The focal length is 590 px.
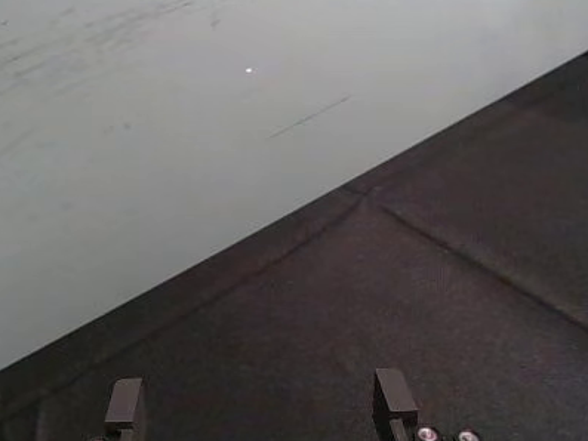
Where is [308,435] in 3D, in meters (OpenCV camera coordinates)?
(0.008, 0.123, 0.350)

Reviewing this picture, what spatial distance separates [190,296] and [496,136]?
0.320 meters

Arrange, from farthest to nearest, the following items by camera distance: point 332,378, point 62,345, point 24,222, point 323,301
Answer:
1. point 24,222
2. point 62,345
3. point 323,301
4. point 332,378

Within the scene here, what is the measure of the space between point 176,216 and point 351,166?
22.3 centimetres

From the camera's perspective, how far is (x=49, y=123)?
603 mm

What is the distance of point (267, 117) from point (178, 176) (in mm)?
123

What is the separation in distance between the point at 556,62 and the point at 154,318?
62.9 centimetres

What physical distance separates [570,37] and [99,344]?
2.307ft

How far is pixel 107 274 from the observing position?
680 mm

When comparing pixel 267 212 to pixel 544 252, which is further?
pixel 267 212

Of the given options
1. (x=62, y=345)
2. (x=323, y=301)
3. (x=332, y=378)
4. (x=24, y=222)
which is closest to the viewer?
(x=332, y=378)

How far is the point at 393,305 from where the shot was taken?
419mm

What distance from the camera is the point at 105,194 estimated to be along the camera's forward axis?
0.648 m

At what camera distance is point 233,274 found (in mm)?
529

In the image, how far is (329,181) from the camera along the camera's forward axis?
731 millimetres

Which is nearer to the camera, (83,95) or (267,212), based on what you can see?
(83,95)

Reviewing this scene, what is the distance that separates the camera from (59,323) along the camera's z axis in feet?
2.241

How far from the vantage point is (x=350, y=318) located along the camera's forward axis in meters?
0.424

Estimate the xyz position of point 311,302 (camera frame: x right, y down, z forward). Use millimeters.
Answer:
(12, 62, 456)

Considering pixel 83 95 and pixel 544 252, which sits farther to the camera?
pixel 83 95

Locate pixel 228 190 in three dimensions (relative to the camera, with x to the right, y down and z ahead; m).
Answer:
(-0.078, -0.036, 0.692)

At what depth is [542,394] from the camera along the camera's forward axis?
314 millimetres

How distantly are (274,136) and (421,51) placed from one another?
0.209 m
